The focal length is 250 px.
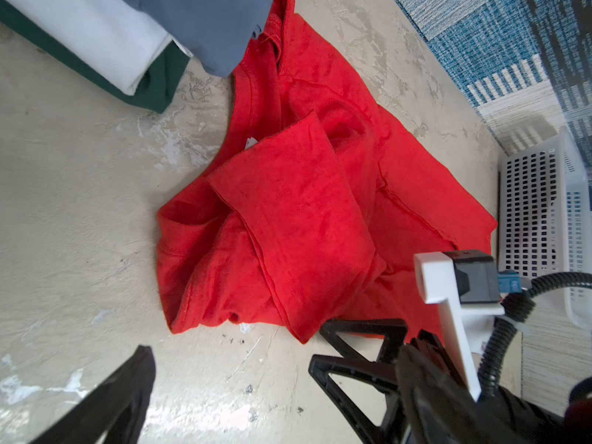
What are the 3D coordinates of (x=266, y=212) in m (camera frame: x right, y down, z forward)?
(-0.024, -0.007, 0.195)

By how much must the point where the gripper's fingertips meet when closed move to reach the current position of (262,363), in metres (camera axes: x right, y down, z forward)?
(-0.022, 0.068, 0.124)

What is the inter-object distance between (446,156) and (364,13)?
263mm

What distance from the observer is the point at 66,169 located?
0.468ft

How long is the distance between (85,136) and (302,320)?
0.216 meters

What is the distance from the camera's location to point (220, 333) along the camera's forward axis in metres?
0.197

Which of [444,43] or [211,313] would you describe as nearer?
[211,313]

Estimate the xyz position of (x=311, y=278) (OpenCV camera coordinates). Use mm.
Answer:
(13, 48, 232)

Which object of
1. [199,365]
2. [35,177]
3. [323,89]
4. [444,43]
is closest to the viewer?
[35,177]

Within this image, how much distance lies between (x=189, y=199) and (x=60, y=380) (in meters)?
0.126

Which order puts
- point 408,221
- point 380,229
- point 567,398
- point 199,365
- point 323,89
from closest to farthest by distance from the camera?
point 199,365 → point 323,89 → point 380,229 → point 408,221 → point 567,398

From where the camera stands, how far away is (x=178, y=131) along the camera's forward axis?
185 mm

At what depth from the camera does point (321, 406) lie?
0.257 metres

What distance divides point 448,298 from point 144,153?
23.4cm

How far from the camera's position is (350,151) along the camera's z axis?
0.258 meters

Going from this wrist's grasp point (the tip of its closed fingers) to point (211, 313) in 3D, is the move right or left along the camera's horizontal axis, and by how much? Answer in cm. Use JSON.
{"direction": "left", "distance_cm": 5.3}

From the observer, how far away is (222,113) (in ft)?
0.685

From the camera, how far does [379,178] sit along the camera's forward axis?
32.1 centimetres

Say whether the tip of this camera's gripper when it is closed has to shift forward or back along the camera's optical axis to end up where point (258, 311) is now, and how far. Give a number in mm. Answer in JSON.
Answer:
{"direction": "forward", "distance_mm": 112}

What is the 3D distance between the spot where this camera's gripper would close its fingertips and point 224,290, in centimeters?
9.2

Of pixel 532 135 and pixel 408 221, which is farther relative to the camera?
pixel 532 135

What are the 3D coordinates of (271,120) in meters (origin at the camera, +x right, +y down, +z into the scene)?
(-0.023, -0.087, 0.222)

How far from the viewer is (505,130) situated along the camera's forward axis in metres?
0.620

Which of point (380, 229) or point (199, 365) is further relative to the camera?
point (380, 229)

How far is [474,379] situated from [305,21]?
1.061ft

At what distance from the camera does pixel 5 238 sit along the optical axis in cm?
12.5

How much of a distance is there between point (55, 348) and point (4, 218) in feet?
0.249
